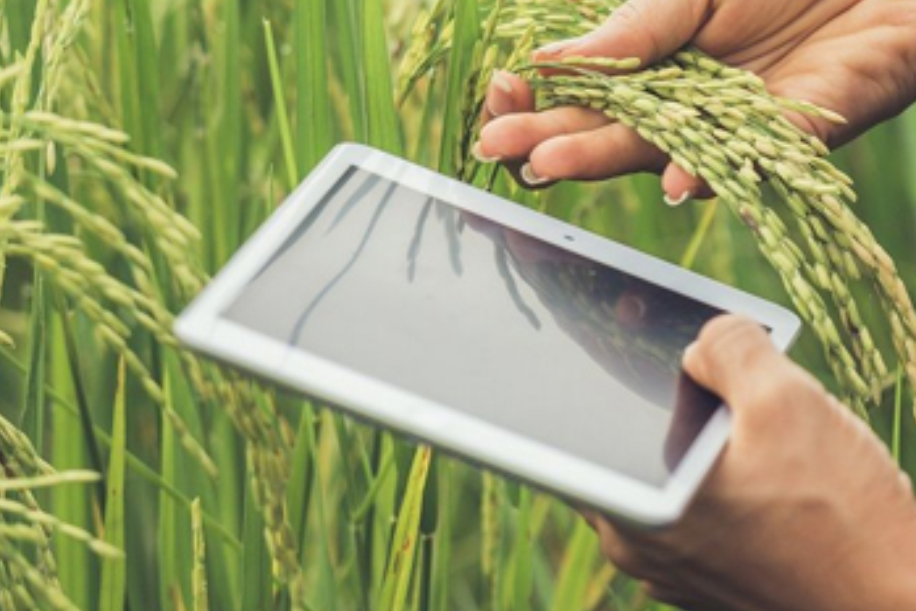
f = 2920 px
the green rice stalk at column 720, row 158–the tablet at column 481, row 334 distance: 101 mm
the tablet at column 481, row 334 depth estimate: 998 mm
